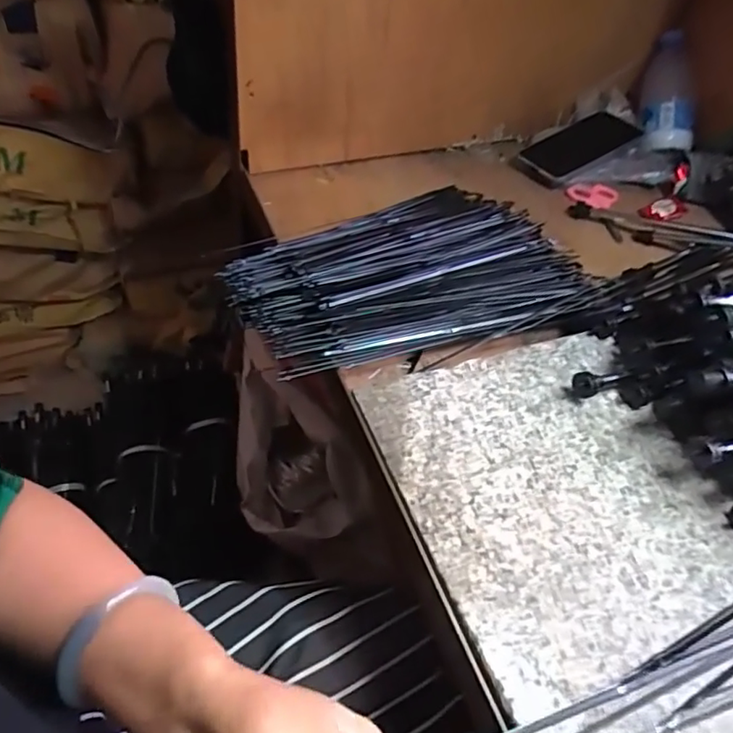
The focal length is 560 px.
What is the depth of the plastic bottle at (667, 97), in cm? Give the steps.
Opposite edges: (667, 31), (667, 150)
True size: about 15.4 cm
Size in pixels = 150 - 31 = 119 px
Depth = focal length * true size / size in pixels = 560 * 15.4 / 119 = 72.5 cm
